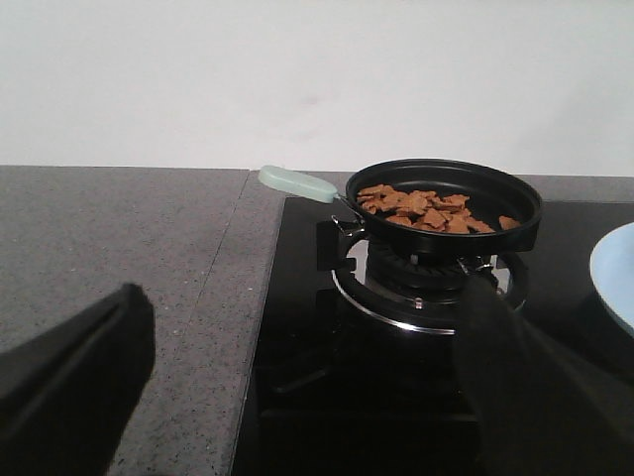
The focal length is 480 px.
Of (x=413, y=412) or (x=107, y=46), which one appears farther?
(x=107, y=46)

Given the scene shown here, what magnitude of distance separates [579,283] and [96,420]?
474mm

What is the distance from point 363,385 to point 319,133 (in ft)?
1.383

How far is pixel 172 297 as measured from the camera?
44.0 cm

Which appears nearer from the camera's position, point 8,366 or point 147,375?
point 8,366

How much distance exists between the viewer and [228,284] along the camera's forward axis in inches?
18.05

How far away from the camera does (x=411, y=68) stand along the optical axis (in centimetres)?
64.6

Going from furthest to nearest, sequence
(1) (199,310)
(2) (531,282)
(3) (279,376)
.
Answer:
1. (2) (531,282)
2. (1) (199,310)
3. (3) (279,376)

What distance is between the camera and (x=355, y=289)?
0.421 meters

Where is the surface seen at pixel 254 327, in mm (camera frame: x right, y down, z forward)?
(-53, 93, 403)

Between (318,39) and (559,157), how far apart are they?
1.245ft

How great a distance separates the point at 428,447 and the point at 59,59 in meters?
0.641

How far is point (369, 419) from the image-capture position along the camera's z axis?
0.317m

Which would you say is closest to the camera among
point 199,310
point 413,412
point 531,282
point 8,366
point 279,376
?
point 8,366

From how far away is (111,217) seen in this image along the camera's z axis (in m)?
0.576

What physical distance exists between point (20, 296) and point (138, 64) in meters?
0.346

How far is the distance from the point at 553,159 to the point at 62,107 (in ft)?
2.278

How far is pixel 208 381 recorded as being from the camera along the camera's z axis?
0.350m

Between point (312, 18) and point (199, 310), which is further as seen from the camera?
point (312, 18)

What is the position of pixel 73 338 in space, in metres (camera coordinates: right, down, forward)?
(-0.039, 0.020, 0.078)

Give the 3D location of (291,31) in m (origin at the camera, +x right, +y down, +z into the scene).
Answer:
(-0.034, -0.237, 0.628)

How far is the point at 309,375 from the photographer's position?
1.154 feet

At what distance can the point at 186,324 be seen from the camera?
40.5 cm
